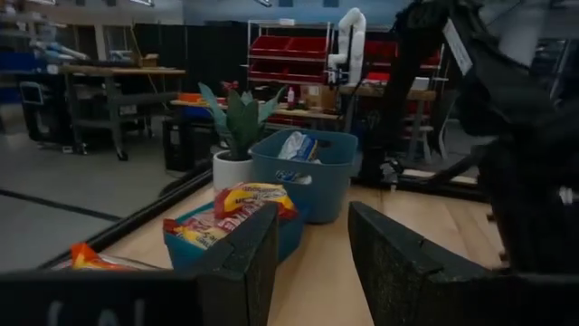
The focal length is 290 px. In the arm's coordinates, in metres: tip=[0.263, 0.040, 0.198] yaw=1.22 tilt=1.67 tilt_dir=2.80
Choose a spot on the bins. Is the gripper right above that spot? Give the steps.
Bins: pixel (317, 201)
Spot straight below the gripper: below the image
Gap right in the image ≈ 0.043 m
Gap up in the image ≈ 0.375 m
Image right, in the arm's axes = (cos(yaw), sin(yaw)) = (cos(1.22), sin(1.22)) = (0.344, 0.939)
Image up, in the arm's axes = (-sin(yaw), cos(yaw)) = (-0.939, 0.344)
Move = gap right × image right + gap up × image up = 0.043 × (0.344, 0.939) + 0.375 × (-0.939, 0.344) = (-0.337, 0.169) m
Target = tip + move = (0.263, 0.040) + (-0.337, 0.169) = (-0.074, 0.209) m
Distance to move = √((-0.337)² + 0.169²) = 0.377 m
Lined up (within 0.02 m)? 0.377 ≥ 0.02, so no
